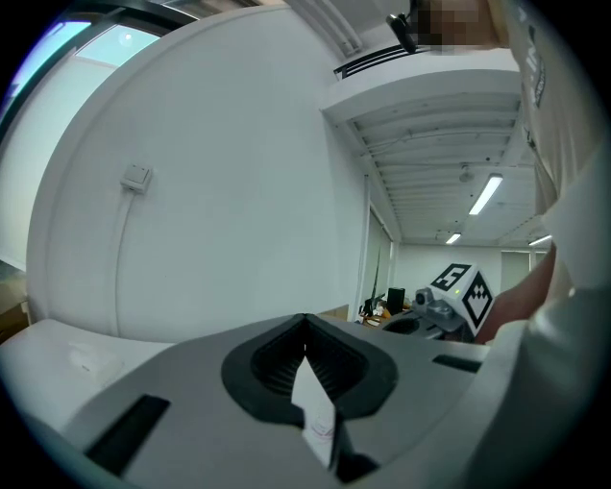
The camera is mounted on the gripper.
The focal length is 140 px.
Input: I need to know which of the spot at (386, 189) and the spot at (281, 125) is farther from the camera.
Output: the spot at (386, 189)
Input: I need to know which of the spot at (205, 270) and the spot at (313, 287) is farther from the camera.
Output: the spot at (313, 287)
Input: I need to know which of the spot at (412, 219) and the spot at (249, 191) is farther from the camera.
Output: the spot at (412, 219)
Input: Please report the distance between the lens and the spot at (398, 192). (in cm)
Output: about 238.8 cm
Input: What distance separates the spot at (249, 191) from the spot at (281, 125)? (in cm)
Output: about 48.3 cm
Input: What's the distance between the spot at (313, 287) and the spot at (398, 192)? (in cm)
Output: about 255.9 cm
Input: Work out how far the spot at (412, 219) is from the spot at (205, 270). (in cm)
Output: about 432.0 cm
